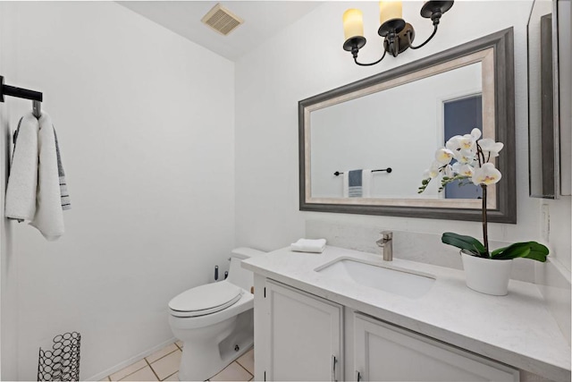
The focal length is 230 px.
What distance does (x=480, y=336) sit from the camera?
1.89ft

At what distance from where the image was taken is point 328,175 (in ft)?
5.04

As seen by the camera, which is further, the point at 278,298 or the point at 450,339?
the point at 278,298

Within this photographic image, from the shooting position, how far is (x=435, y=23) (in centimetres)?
100

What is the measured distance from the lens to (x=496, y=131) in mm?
955

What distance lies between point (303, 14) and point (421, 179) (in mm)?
1396

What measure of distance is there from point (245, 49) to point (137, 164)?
1318 mm

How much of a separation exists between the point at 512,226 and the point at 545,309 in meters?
0.34

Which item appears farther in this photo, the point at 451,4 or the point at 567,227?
the point at 451,4

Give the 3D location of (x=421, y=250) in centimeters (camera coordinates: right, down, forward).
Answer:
(66, 29, 114)

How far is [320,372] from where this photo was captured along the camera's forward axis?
894mm

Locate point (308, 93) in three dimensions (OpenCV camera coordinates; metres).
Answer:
(0.16, -0.68, 1.63)

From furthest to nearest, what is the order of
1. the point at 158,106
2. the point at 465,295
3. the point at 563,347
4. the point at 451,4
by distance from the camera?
1. the point at 158,106
2. the point at 451,4
3. the point at 465,295
4. the point at 563,347

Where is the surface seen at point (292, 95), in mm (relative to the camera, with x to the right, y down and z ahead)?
(50, -711, 1727)

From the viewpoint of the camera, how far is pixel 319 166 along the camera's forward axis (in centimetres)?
158

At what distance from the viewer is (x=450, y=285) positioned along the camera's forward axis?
0.88 m

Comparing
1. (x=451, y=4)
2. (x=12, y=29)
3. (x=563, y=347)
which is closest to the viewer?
(x=563, y=347)

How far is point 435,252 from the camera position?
109 centimetres

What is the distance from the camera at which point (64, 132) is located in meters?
1.34

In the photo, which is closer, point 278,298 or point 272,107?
point 278,298

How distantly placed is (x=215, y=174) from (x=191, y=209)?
0.37m

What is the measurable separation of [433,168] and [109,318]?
2038 millimetres

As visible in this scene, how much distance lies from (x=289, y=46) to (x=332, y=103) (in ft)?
2.09
